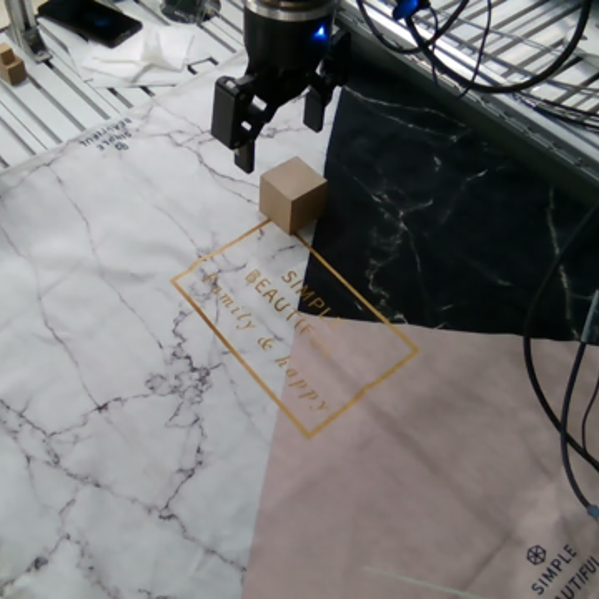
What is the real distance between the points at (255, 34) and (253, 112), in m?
0.073
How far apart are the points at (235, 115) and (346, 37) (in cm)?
13.2
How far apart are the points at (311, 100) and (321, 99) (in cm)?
1.2
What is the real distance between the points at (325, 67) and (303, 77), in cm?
6.3
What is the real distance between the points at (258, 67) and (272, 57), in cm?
1.8
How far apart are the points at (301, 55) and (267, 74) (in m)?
0.036
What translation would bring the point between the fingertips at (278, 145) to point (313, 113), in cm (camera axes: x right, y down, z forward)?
3.4, -3.2, 0.4
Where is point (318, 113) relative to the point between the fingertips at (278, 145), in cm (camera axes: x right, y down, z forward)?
3.9, -3.0, -0.2
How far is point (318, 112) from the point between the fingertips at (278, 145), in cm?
5.0
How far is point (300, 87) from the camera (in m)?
0.691
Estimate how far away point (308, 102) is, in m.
0.747
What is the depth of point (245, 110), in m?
0.681
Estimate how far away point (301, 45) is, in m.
0.619
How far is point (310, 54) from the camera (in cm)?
62.9
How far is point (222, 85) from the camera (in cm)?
64.3
